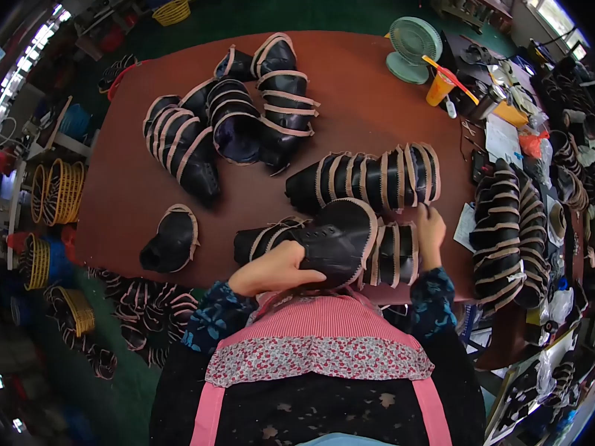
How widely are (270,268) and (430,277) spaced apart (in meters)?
0.340

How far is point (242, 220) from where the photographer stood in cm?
70.4

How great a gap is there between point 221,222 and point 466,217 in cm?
85.2

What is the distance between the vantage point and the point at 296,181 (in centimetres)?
64.1

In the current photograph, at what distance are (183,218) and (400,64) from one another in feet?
3.497

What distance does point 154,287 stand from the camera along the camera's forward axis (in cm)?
117.5

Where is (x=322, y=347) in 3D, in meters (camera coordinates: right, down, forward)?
(0.030, 0.146, 0.240)

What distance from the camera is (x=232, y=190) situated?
0.718m

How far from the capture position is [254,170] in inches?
28.98

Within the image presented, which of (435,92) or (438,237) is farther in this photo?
(435,92)

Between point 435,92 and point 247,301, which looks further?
point 435,92

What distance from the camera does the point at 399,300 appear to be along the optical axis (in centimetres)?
68.8

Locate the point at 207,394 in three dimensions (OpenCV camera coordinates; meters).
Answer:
(-0.097, 0.187, 0.183)

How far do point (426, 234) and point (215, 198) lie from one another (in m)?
0.625

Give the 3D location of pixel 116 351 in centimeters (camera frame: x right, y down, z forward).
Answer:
(-163.4, 114.7, 132.8)

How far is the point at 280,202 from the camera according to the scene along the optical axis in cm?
71.8

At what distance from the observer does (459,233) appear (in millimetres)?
652

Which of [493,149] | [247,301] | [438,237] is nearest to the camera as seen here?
[247,301]

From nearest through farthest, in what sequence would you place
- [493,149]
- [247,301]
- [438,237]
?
[247,301]
[438,237]
[493,149]

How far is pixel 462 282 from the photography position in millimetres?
641

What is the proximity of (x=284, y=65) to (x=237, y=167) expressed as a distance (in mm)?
414

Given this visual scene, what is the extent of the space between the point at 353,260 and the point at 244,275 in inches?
7.93
